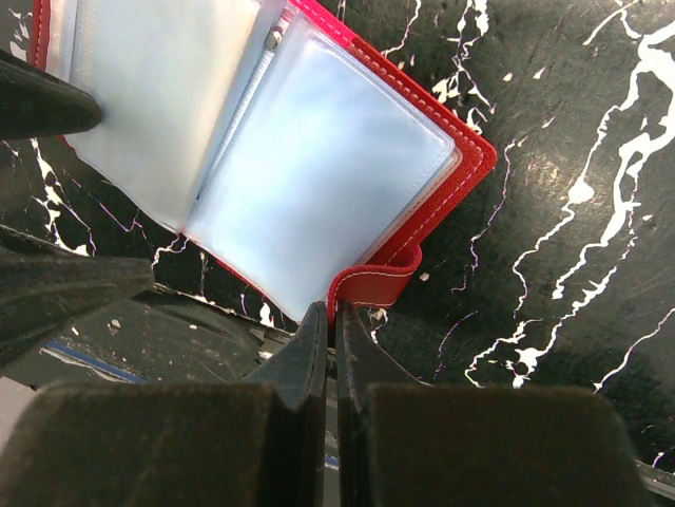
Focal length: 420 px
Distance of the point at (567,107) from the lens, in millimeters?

120 mm

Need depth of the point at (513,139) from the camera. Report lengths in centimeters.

12.8 cm

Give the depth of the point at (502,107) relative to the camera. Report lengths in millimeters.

125 mm

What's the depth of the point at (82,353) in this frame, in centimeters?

25.6 cm

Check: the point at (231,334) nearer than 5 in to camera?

No

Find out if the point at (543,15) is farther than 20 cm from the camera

No

